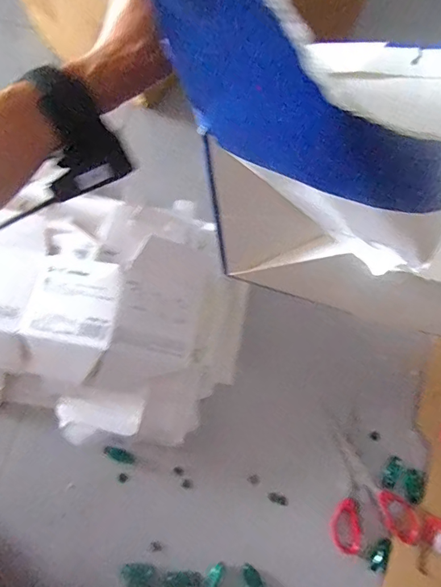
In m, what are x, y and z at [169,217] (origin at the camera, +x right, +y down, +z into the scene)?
(-0.064, -0.094, 0.537)

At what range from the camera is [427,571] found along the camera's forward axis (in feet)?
1.530

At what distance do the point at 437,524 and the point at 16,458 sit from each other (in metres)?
0.475

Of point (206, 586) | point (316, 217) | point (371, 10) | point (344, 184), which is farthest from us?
point (371, 10)

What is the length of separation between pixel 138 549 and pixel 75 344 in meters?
0.239

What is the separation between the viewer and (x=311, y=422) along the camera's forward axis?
50.7 centimetres

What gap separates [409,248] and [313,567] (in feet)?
1.370

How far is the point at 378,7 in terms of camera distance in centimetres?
112.6

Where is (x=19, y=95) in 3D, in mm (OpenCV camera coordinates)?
(-130, -128, 281)

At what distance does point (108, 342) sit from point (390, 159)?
343 mm

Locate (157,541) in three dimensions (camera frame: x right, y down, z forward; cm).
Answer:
(-6.9, 27.4, 47.9)

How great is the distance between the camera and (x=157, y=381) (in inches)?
18.58

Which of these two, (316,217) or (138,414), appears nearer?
(316,217)

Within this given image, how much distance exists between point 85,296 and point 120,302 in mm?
38

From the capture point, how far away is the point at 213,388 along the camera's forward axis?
51.5 cm

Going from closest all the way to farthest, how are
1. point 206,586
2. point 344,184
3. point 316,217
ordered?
point 344,184 < point 316,217 < point 206,586

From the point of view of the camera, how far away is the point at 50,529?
1.581 ft

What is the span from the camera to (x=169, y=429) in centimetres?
48.1

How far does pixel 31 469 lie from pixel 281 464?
28.5 cm

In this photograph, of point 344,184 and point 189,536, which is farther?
point 189,536

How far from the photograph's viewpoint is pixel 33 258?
1.551 ft

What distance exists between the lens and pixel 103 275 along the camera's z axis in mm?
470

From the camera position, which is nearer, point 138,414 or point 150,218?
point 138,414
